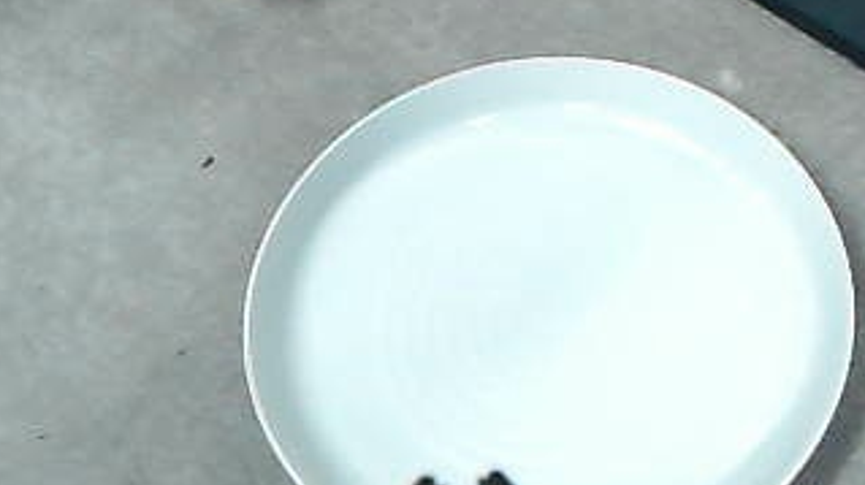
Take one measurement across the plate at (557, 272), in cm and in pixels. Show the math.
Actual size ≈ 18.5 cm
Edge pixels: (245, 321), (852, 321)
Size in the image = 852 - 245 = 607 px
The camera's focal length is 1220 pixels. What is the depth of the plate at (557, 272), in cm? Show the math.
Distance = focal length * actual size / size in the image = 1220 * 18.5 / 607 = 37.2 cm
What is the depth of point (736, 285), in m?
0.382
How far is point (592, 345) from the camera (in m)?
0.379
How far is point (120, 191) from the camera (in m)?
0.443
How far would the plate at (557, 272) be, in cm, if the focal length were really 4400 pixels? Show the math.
Distance = focal length * actual size / size in the image = 4400 * 18.5 / 607 = 134.1 cm
